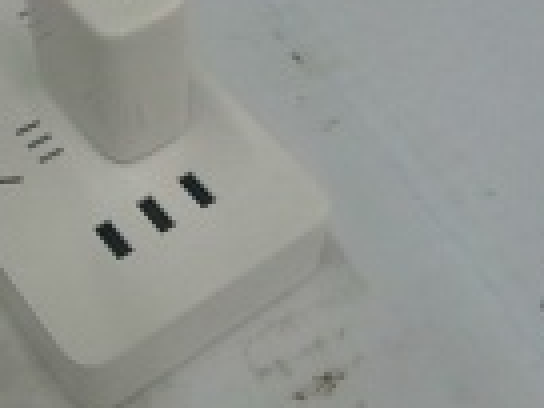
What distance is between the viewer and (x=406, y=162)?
29.3 centimetres

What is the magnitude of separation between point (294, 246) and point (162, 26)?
68 millimetres

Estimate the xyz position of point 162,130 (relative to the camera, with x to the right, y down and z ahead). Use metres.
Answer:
(-0.031, -0.021, 0.242)

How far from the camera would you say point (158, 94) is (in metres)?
0.231

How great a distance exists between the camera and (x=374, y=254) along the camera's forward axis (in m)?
0.271

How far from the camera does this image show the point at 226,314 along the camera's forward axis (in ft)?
0.779

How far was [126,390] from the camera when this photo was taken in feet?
0.747

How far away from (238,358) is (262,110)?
93 millimetres

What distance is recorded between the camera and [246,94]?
0.303m

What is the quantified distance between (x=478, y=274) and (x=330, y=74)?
3.52 inches

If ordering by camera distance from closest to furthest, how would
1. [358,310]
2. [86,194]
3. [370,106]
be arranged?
[86,194] → [358,310] → [370,106]

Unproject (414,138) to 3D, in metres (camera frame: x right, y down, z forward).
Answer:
(0.046, -0.022, 0.300)

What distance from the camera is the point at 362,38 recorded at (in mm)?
325

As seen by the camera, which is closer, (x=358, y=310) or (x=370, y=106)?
(x=358, y=310)

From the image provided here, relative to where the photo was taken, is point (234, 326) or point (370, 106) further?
point (370, 106)

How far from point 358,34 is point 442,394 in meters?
0.140

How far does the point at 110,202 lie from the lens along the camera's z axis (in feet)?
0.775

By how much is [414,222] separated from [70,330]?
118mm

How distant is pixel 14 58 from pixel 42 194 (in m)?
0.053

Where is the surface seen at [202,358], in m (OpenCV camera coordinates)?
(-0.020, 0.044, 0.245)

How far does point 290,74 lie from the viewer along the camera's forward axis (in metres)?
0.311

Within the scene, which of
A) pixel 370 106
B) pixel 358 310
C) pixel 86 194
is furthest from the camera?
pixel 370 106
